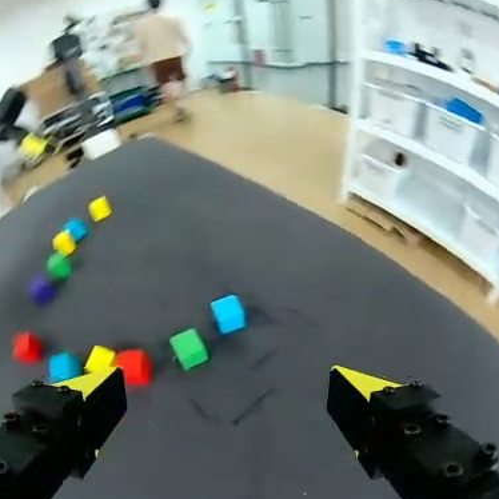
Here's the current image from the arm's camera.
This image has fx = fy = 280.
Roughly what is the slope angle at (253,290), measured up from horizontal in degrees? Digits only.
0
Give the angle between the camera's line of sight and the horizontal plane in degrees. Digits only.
44
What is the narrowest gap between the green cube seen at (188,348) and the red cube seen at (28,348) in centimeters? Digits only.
20.7
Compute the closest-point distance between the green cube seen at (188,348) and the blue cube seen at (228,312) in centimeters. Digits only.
2.7
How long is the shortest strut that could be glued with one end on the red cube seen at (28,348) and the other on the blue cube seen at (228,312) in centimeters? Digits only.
25.7
